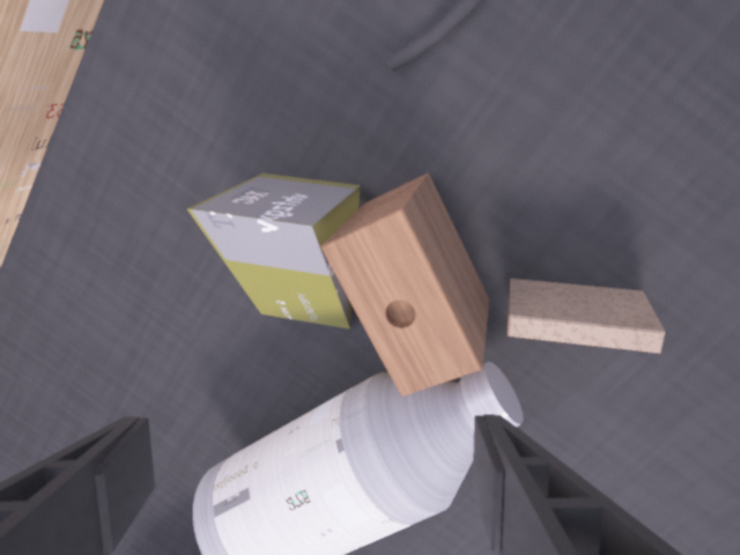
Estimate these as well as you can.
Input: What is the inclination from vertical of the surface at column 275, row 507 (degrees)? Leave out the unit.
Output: 64
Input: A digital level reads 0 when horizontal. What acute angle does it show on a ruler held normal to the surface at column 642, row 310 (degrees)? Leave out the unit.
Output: 0
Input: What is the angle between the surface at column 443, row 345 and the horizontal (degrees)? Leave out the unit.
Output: 0
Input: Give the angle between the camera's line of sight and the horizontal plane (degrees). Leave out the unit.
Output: 66
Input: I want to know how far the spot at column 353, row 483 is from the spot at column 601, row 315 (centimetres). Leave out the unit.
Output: 13
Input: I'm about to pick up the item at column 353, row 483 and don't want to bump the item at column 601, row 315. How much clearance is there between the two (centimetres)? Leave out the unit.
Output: 2
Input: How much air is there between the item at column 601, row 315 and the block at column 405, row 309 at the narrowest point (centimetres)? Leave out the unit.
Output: 1
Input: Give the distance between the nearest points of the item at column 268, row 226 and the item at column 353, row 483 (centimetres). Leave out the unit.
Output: 3
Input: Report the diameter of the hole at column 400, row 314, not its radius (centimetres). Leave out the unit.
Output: 1
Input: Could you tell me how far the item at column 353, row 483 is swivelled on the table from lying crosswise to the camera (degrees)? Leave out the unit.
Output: 37
